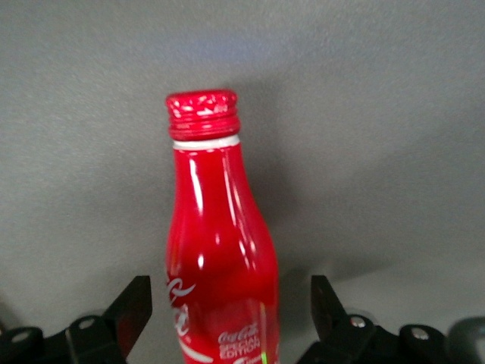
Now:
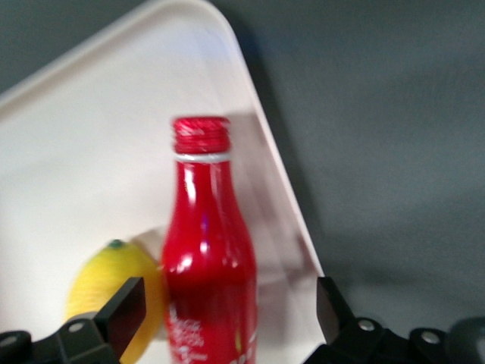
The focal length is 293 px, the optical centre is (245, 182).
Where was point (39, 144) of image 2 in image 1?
out of view
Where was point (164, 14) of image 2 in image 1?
out of view
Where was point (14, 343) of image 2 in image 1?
on the gripper
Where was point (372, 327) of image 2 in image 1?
on the gripper
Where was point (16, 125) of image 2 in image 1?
out of view
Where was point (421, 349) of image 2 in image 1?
on the gripper
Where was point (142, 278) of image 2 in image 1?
on the gripper
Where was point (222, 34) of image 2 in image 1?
out of view
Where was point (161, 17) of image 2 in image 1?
out of view
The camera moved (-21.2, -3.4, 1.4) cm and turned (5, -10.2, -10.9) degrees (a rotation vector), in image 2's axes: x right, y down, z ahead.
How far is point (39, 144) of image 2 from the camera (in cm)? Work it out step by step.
Match in image 1: out of view, so can't triangulate
Depth ≈ 21.6 cm
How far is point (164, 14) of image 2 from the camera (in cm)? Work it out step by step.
Match in image 1: out of view, so can't triangulate
Depth ≈ 17.5 cm
